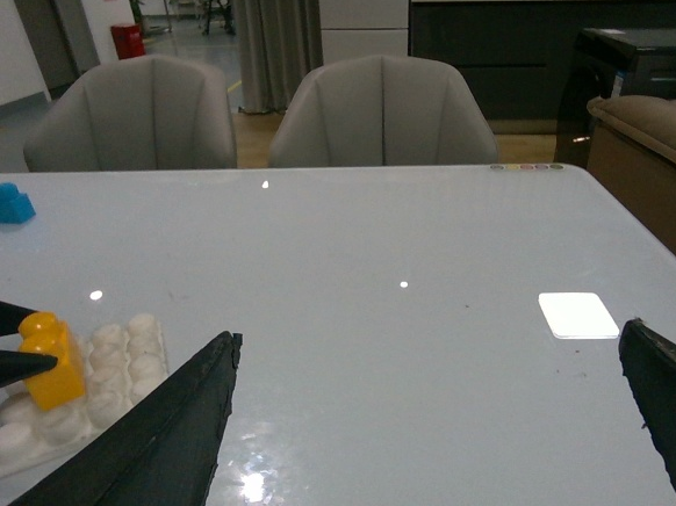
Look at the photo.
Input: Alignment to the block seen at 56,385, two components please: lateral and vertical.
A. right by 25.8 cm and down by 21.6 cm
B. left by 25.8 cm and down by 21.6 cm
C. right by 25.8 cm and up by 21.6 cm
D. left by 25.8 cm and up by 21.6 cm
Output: B.
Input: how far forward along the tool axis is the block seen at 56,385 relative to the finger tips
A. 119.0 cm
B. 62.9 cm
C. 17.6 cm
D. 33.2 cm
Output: C.
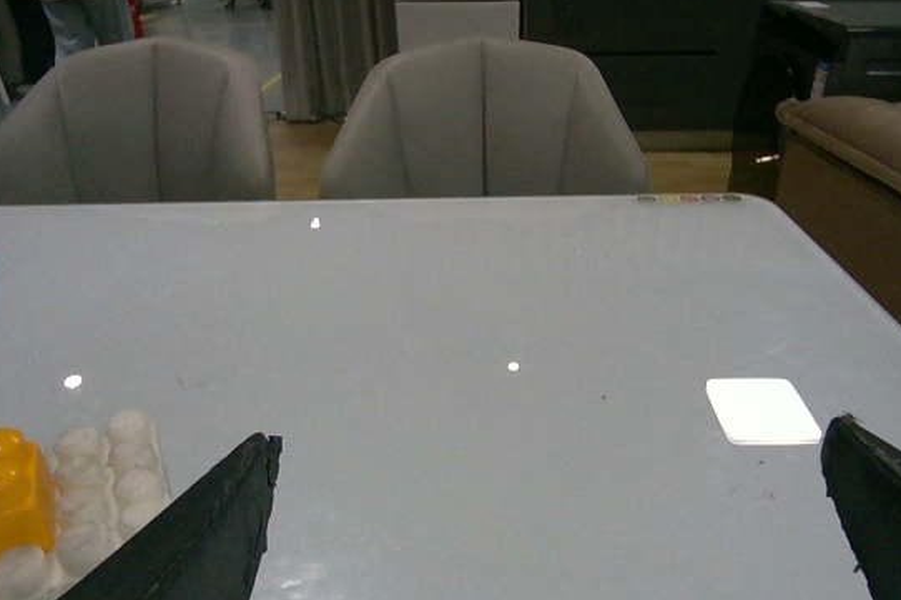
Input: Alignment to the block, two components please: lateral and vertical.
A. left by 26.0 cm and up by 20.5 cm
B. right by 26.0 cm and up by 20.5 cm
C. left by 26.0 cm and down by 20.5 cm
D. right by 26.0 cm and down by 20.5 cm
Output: C.
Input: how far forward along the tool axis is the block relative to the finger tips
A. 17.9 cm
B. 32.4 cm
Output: A.
